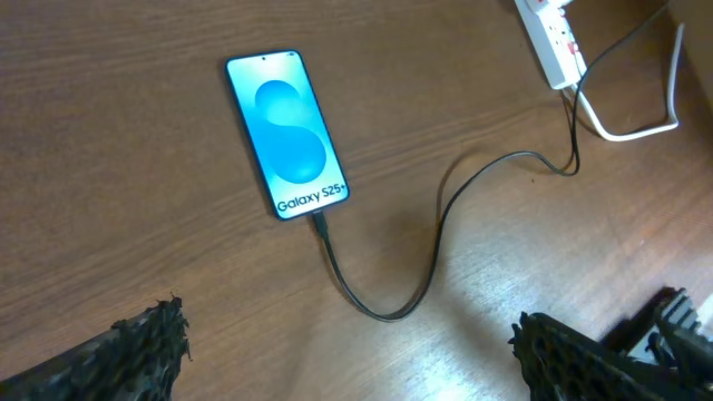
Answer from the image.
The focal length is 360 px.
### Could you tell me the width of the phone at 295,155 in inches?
2.9

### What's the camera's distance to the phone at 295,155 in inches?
13.5

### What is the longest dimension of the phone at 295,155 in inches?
6.3

